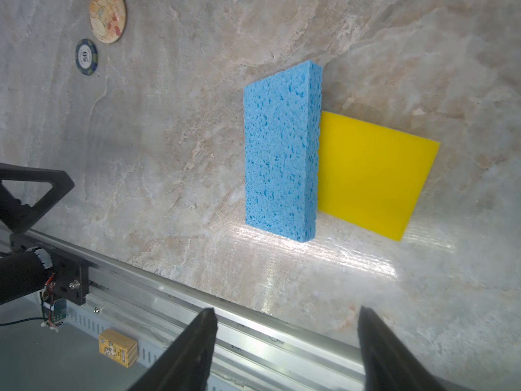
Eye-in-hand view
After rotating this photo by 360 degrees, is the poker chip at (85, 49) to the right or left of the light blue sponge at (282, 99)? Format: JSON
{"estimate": "left"}
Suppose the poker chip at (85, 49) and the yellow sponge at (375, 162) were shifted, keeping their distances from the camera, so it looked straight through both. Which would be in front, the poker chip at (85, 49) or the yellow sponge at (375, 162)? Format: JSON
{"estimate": "the yellow sponge"}
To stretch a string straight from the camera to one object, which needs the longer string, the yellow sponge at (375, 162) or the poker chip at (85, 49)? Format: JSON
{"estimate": "the poker chip"}
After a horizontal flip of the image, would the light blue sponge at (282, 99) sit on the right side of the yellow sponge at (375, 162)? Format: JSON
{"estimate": "yes"}
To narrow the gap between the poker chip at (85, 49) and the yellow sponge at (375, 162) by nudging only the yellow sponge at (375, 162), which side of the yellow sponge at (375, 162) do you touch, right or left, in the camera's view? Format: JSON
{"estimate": "right"}
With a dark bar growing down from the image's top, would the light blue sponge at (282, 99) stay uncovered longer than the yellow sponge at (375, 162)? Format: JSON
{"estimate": "no"}
